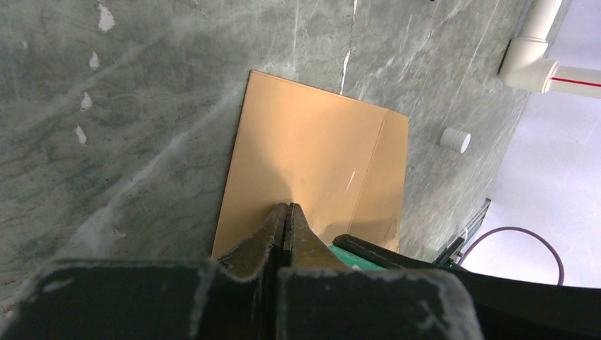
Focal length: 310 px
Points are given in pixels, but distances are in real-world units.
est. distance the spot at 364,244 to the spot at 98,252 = 12.3 cm
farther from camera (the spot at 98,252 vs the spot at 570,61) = the spot at 570,61
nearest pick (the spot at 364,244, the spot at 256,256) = the spot at 256,256
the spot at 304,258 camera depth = 8.1 cm
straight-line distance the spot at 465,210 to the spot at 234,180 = 52.7 cm
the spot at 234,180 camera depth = 12.3 cm
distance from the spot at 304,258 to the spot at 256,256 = 1.3 cm
